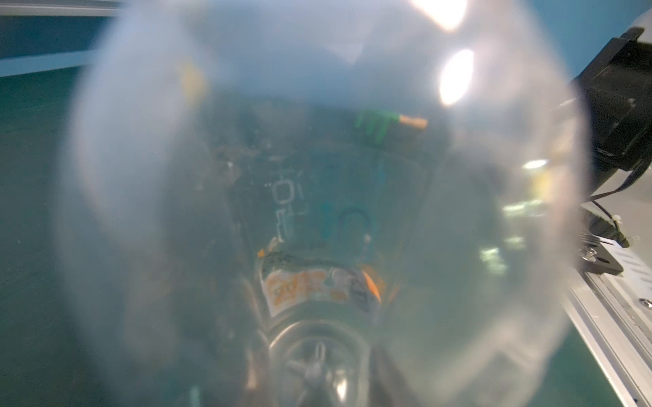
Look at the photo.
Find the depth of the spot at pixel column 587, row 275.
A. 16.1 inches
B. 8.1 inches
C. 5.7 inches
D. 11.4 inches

B

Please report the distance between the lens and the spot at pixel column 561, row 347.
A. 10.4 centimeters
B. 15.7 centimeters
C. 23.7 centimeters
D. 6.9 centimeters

B

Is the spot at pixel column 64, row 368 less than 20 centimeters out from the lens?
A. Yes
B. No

A

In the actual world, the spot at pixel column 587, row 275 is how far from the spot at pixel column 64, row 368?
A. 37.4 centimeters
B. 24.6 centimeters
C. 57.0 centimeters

A

